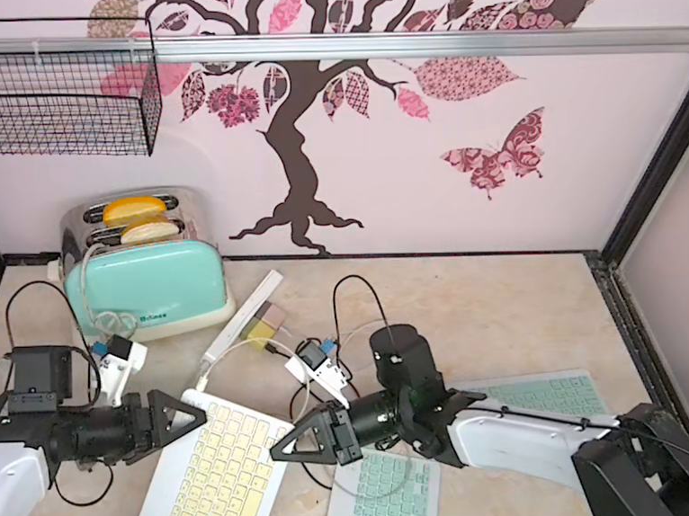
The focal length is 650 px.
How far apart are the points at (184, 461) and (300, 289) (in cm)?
48.1
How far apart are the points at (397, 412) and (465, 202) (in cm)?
56.9
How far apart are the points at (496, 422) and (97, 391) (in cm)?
42.8
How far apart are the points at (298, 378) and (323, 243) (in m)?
0.532
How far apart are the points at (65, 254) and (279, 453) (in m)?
0.492
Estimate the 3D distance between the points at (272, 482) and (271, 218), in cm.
57.2
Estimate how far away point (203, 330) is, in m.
1.111
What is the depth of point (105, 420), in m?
0.727
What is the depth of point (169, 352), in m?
1.099
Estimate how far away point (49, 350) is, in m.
0.679
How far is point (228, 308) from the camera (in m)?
1.114
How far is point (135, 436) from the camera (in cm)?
71.4
